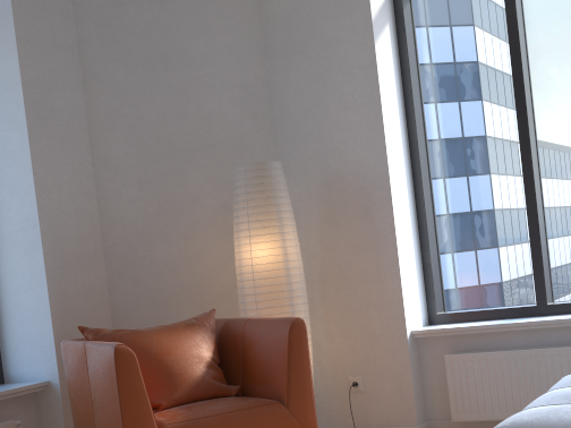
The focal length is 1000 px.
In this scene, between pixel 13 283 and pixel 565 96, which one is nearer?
pixel 13 283

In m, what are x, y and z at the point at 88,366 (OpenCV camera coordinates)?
(-0.82, 0.63, 4.21)

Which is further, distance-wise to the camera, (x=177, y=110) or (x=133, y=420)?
(x=177, y=110)

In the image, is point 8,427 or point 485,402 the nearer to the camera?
point 8,427

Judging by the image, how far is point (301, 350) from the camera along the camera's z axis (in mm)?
4300

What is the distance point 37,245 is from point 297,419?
157 cm

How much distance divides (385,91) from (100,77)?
1.48m

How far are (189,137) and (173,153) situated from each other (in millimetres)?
122

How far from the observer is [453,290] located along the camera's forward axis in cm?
560

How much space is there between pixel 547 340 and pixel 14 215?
2.72 metres

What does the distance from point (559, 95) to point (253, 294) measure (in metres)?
1.94

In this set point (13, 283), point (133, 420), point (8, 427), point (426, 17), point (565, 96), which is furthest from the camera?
point (426, 17)

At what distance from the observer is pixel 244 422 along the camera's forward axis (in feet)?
13.5

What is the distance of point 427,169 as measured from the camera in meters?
5.66

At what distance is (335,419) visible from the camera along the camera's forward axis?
5437 mm

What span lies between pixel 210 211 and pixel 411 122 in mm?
1212

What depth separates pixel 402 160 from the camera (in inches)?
216

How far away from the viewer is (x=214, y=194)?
18.0 feet

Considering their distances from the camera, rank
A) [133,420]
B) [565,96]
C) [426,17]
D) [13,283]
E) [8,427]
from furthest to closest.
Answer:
[426,17]
[565,96]
[13,283]
[8,427]
[133,420]

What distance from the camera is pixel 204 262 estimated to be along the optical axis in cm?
543

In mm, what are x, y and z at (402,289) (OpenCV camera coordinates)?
(618, 396, 5258)

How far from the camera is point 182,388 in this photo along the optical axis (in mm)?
4292

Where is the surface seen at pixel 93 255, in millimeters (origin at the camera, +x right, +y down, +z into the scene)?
(-975, 215, 5206)
